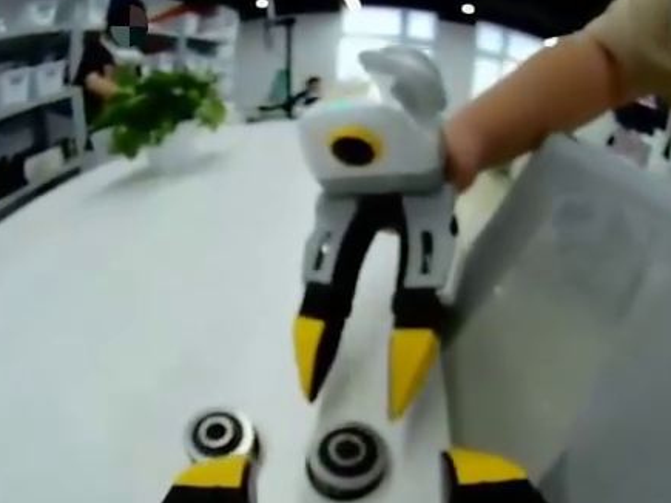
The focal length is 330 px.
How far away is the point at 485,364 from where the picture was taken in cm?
23.1

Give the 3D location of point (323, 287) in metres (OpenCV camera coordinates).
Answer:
(-0.007, 0.021, 0.191)

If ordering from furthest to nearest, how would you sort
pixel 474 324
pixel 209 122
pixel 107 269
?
pixel 209 122
pixel 107 269
pixel 474 324

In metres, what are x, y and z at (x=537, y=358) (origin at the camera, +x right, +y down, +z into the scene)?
(0.142, 0.070, 0.189)

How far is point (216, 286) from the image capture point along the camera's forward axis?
31.1 centimetres

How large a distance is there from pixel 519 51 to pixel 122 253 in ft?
17.92

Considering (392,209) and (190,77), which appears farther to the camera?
(190,77)

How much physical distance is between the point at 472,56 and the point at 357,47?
5.410ft

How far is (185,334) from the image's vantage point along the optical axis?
0.25m

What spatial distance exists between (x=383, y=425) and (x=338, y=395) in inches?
1.44

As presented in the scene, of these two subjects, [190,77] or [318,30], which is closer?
[190,77]

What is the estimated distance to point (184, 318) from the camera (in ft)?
0.87

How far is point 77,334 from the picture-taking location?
23.8 centimetres

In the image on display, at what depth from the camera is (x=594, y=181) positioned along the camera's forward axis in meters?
0.18

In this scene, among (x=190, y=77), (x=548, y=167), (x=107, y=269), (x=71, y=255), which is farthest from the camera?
(x=190, y=77)

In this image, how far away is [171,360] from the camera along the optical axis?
0.22 metres

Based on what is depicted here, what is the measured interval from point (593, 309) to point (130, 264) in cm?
46.0

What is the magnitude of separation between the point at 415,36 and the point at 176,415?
5.04m

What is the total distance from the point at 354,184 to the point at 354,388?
13.2cm

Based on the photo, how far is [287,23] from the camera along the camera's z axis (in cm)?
180.8

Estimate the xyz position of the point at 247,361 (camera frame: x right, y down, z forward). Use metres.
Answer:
(-0.065, 0.079, 0.224)

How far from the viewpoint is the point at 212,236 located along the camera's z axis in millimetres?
411

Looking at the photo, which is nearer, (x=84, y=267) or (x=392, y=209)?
(x=392, y=209)
